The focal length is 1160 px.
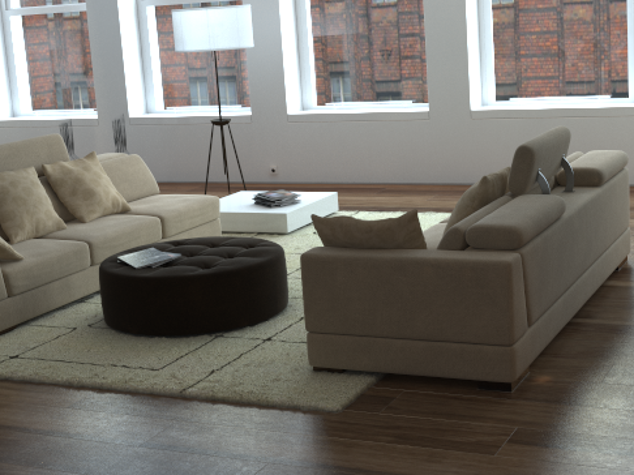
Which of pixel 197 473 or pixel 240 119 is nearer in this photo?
pixel 197 473

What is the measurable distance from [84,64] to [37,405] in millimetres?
7672

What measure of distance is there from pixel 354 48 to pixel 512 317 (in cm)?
645

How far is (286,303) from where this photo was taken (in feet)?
21.4

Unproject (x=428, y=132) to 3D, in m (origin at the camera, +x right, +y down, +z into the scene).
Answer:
(1.01, -0.95, 10.48)

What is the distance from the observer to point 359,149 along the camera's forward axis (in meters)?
10.8

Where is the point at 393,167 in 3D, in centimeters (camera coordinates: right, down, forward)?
(71, -65, 1071)

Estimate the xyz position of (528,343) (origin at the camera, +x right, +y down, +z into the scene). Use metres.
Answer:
(0.94, 0.47, 5.15)

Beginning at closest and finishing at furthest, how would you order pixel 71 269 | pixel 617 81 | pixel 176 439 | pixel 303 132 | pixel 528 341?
pixel 176 439
pixel 528 341
pixel 71 269
pixel 617 81
pixel 303 132

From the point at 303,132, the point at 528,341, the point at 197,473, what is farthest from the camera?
the point at 303,132

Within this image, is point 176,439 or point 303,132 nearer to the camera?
point 176,439

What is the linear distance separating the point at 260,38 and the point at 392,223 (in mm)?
6195

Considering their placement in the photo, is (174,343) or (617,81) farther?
(617,81)

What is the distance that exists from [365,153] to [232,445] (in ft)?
21.1

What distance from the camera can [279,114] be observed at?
1110cm

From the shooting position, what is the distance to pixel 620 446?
14.2 ft

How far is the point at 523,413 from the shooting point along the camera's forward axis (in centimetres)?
475

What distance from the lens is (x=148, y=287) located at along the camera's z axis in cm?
610

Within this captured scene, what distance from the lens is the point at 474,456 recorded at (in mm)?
4353

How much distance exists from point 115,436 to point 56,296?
2.16 meters

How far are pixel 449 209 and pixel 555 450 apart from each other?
5066 millimetres

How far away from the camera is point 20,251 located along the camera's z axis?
22.4 feet

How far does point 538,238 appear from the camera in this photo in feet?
17.3
